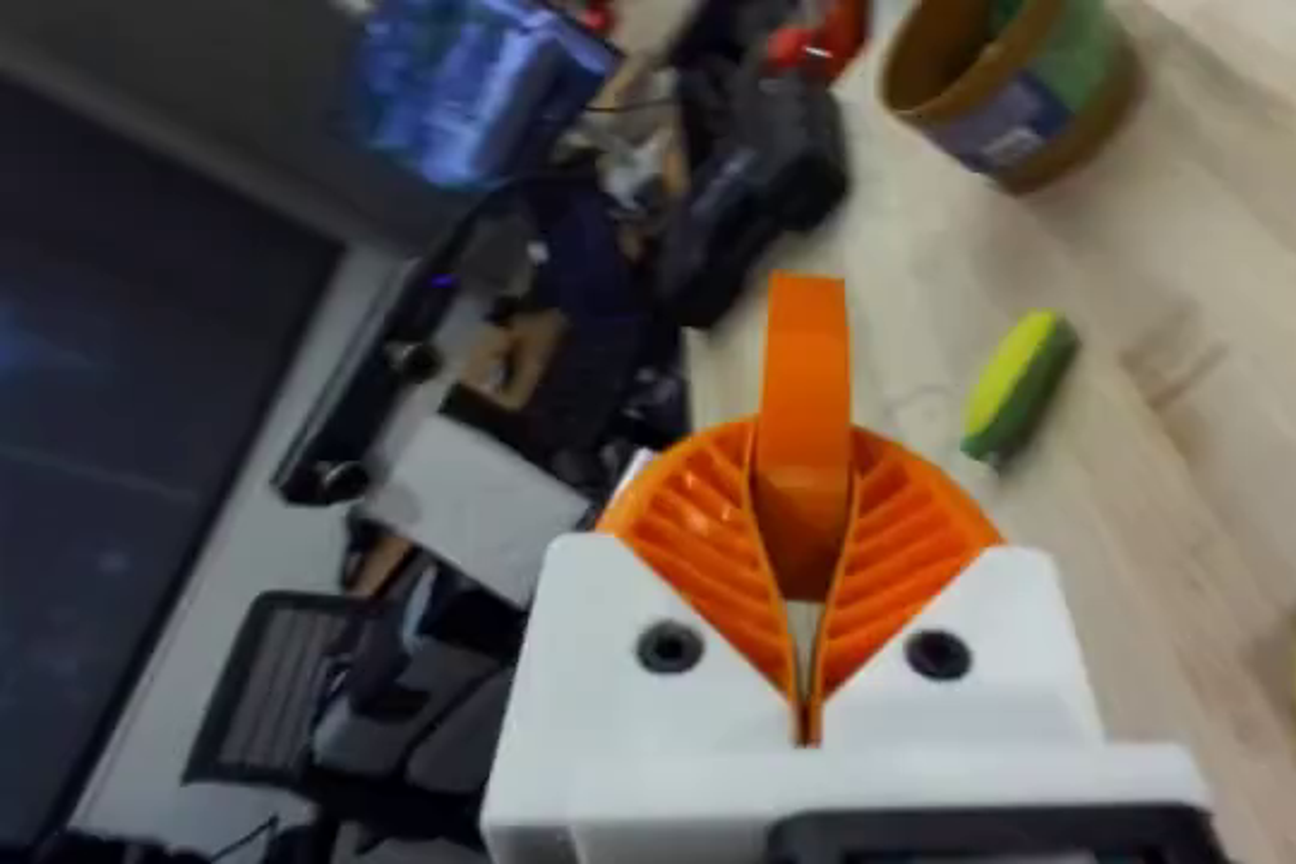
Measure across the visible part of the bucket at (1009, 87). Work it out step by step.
Real span ~ 15.8 cm
Edges: (882, 97), (1134, 97)
Span in pixels = 1134 - 882 = 252 px
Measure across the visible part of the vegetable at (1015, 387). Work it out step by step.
Real span ~ 9.3 cm
Edges: (980, 459), (1054, 311)
Span in pixels = sqrt((1054 - 980)**2 + (459 - 311)**2) = 165 px
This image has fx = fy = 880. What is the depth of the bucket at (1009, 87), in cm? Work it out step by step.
Distance = focal length * real span / span in pixels = 880 * 15.8 / 252 = 55.2 cm
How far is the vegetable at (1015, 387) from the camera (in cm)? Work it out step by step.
Distance = focal length * real span / span in pixels = 880 * 9.3 / 165 = 49.6 cm
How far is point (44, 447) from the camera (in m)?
2.384
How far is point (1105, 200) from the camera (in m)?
0.543
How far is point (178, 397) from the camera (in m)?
2.644
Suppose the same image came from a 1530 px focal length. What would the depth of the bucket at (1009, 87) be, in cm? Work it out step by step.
Distance = focal length * real span / span in pixels = 1530 * 15.8 / 252 = 95.9 cm
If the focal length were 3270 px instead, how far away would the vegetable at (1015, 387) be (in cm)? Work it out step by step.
Distance = focal length * real span / span in pixels = 3270 * 9.3 / 165 = 184.3 cm
